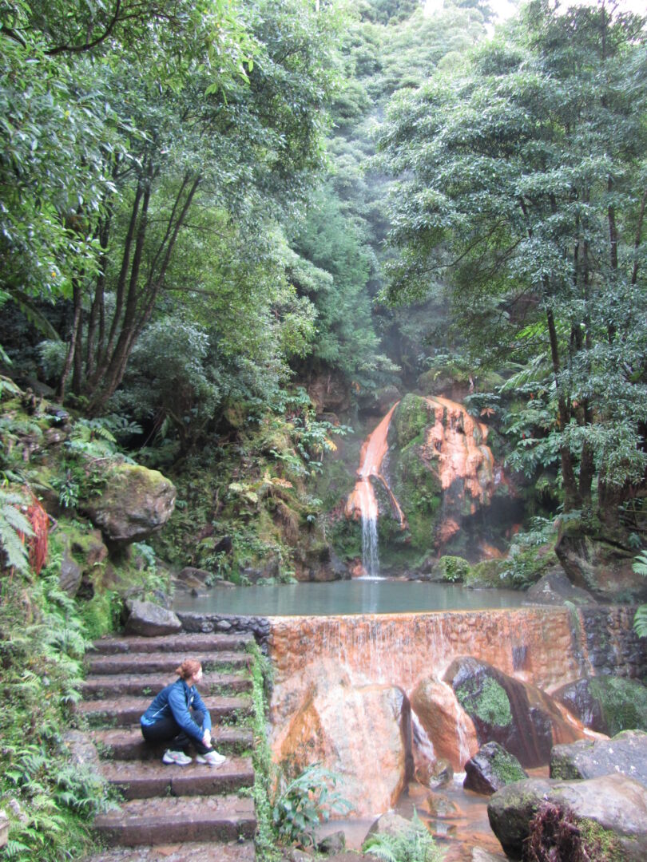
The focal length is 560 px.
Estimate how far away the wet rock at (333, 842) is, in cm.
459.8
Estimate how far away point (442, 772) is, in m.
6.617
